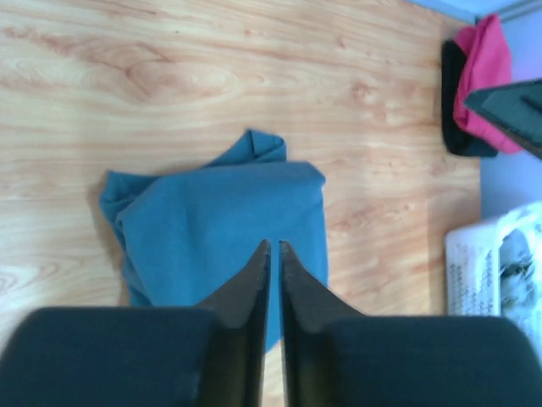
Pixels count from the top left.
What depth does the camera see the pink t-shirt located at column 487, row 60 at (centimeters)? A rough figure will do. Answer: 55
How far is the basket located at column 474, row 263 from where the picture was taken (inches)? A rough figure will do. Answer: 22
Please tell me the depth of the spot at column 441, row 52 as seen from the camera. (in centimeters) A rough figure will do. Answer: 60
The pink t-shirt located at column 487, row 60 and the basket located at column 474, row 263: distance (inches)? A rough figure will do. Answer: 14
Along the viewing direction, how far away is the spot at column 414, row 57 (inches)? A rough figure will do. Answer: 22
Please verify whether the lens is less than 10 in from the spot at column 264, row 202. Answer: No.
